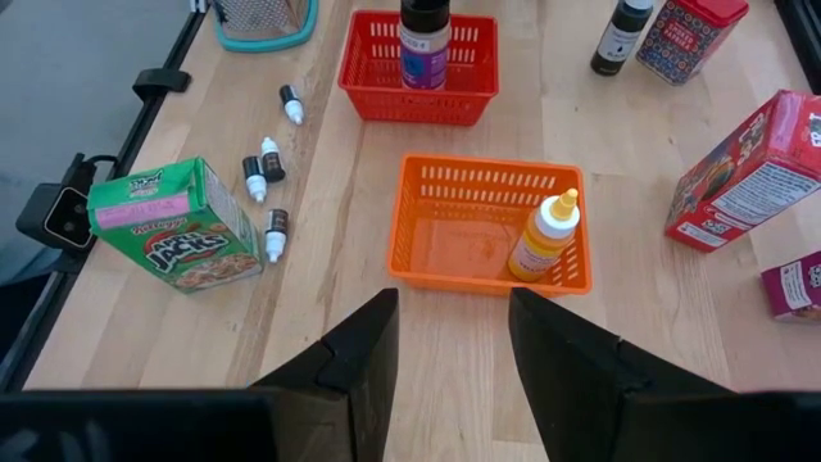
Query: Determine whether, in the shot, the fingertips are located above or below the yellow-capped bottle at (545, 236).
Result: below
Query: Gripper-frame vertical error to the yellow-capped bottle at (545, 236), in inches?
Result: down 1.9 in
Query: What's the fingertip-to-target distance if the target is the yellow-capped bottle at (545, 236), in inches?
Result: about 7.9 in
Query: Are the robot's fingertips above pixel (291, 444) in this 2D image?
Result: yes
